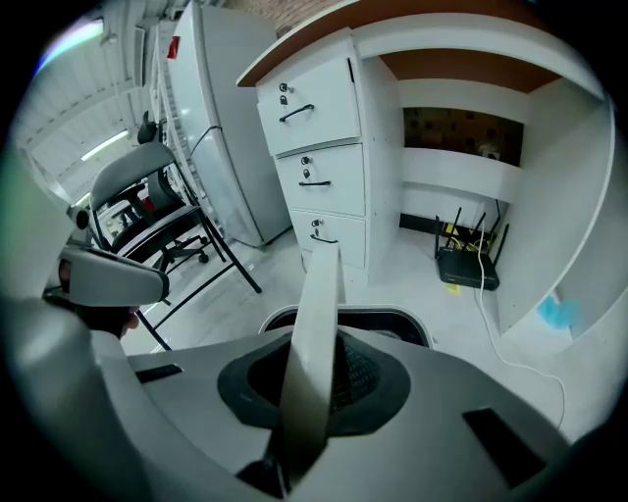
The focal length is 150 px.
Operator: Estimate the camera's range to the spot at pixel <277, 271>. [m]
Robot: 0.703 m
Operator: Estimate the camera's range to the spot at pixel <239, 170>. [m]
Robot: 0.622 m
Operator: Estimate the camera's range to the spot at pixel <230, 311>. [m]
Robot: 0.550 m
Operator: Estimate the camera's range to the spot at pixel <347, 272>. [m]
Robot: 0.542 m
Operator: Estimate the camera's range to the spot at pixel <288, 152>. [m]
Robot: 0.387 m
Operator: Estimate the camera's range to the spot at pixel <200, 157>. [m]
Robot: 0.624 m
